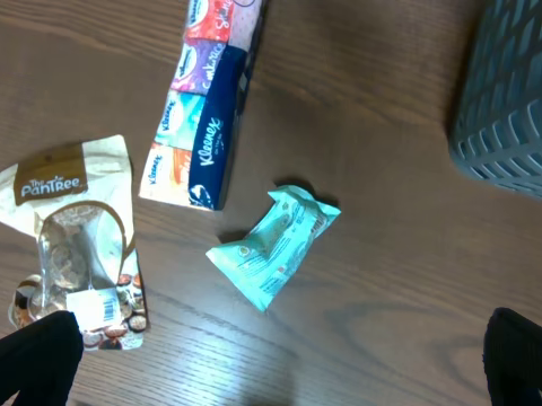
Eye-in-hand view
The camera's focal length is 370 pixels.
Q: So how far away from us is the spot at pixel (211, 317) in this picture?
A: 38.7 cm.
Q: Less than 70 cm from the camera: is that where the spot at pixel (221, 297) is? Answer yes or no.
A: Yes.
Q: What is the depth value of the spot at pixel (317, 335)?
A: 38.6 cm.
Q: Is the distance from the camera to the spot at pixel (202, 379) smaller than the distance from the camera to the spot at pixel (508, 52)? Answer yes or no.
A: No.
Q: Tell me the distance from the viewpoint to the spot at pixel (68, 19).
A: 40.5 cm.
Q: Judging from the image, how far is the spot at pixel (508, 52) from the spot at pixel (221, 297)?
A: 33.2 cm.
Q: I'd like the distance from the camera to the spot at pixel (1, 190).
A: 35.1 cm.
